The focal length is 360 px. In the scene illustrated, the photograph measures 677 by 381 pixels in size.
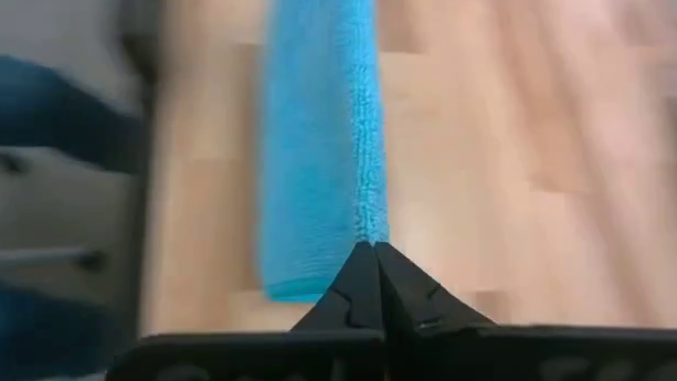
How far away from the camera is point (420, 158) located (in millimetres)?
315

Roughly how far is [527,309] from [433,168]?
0.450ft

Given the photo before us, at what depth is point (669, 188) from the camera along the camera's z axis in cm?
36.0

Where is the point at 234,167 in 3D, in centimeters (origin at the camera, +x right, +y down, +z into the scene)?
(-8.1, -1.8, 27.9)

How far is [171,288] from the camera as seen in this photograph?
241 mm

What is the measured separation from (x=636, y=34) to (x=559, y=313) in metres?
0.37

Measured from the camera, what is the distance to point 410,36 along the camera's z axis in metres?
0.36

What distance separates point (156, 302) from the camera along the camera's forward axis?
0.24m

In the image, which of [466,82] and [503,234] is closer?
[503,234]

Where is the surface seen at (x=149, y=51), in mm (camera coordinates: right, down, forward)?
(-147, -108, 277)

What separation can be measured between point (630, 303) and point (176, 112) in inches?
16.30

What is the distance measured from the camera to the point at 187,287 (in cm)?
24.4

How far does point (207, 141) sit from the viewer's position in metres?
0.28

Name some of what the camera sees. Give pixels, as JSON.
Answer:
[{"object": "turquoise towel", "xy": [317, 137]}]

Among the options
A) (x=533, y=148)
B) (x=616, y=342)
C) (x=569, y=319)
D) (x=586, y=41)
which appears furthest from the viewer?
(x=586, y=41)

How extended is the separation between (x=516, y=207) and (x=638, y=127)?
19.3cm

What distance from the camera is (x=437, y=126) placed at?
33.0 cm
